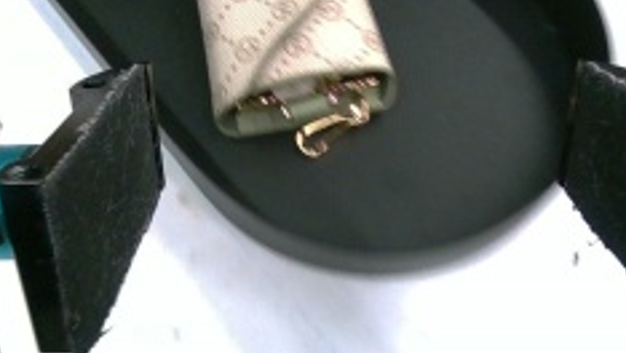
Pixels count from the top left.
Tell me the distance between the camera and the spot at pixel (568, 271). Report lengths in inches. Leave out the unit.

7.4

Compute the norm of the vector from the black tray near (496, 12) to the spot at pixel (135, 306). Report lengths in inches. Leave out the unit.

6.6

